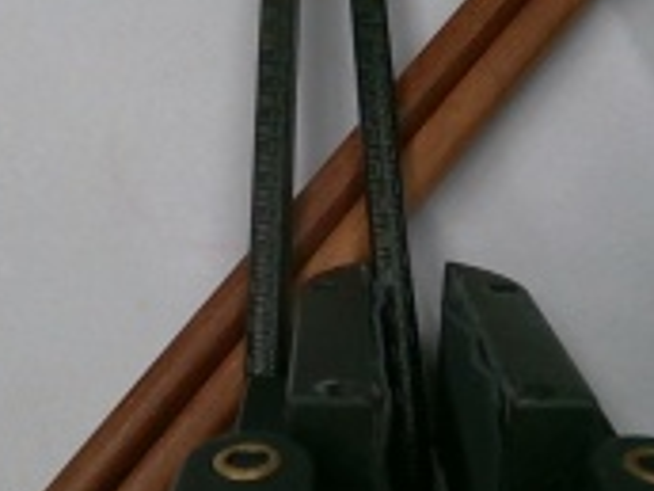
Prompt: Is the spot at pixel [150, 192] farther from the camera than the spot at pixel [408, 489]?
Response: Yes

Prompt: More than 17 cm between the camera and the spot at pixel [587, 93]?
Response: No

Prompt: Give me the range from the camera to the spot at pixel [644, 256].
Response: The spot at pixel [644, 256] sits about 12 cm away.

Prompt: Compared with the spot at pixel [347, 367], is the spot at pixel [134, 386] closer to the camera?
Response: No

